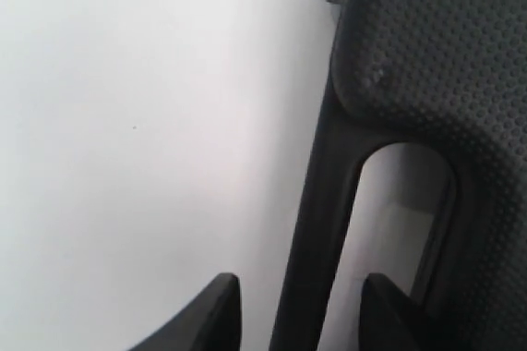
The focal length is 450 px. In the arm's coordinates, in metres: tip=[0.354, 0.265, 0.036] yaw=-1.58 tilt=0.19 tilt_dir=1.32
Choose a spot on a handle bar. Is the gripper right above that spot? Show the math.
Handle bar: at (314, 232)
Going straight down, the gripper lands at: (307, 307)
Error right in the picture: about 0.001 m
Error up in the picture: about 0.023 m
Picture right, in the arm's axes = (cos(yaw), sin(yaw)) = (cos(-1.58), sin(-1.58)) = (-0.009, -1.000)
Picture up, in the arm's axes = (-sin(yaw), cos(yaw)) = (1.000, -0.009)
Move = error right * picture right + error up * picture up = 0.001 * (-0.009, -1.000) + 0.023 * (1.000, -0.009) = (0.023, -0.001) m
Goal = tip + move = (0.354, 0.265) + (0.023, -0.001) = (0.377, 0.264) m
Distance to move = sqrt(0.023^2 + (-0.001)^2) = 0.023 m
Lined up (within 0.02 m)? 0.023 >= 0.02, so no
